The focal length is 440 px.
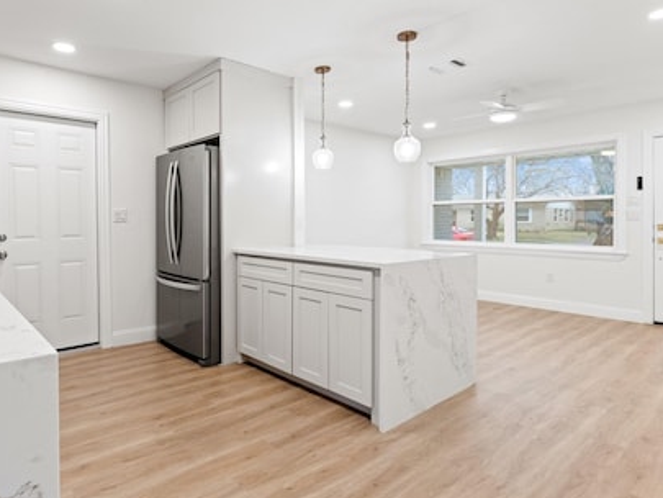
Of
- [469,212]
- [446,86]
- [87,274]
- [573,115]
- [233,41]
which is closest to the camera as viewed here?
[233,41]

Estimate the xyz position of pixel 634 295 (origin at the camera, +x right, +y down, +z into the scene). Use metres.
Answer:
(3.28, 0.50, 5.47)

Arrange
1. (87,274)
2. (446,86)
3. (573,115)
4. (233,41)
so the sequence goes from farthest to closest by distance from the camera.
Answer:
(573,115)
(446,86)
(87,274)
(233,41)

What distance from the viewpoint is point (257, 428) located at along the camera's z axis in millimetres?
2469

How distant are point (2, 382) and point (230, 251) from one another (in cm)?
291

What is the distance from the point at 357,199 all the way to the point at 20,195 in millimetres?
4304

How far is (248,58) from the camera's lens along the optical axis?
3.42 m

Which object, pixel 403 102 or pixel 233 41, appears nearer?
pixel 233 41

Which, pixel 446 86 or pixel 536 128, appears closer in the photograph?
pixel 446 86

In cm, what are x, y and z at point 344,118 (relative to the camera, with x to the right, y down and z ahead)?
(13, -170, 578)

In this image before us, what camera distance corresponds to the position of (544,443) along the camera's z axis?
253 centimetres

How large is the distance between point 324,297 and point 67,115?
106 inches

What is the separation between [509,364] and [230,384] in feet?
7.32

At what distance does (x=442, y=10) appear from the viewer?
2.87 m

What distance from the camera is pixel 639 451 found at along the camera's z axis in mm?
2504

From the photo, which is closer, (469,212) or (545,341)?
(545,341)

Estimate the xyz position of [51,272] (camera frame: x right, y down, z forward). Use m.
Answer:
(-2.39, 0.21, 3.50)

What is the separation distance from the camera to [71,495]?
1770 mm

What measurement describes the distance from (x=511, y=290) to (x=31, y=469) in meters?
6.38

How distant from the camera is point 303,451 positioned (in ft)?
7.44

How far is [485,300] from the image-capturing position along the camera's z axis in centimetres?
660

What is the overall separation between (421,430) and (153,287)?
2722 mm

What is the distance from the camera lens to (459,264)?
122 inches
